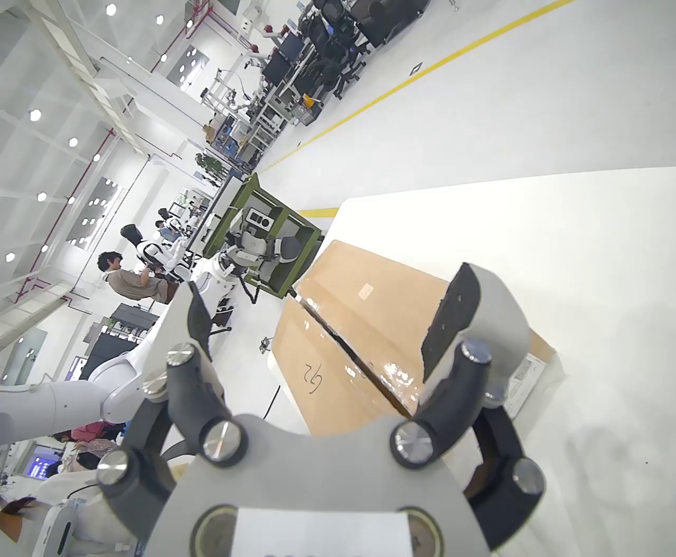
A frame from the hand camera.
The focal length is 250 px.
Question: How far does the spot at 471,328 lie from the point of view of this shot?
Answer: 7.6 centimetres

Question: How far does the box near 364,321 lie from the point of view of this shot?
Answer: 31.3 centimetres

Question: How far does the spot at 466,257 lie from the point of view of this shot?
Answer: 42.3 centimetres

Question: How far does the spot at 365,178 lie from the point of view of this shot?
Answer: 220.7 centimetres

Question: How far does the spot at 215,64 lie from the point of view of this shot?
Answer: 574.1 centimetres

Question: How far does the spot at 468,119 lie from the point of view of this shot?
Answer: 152.7 centimetres

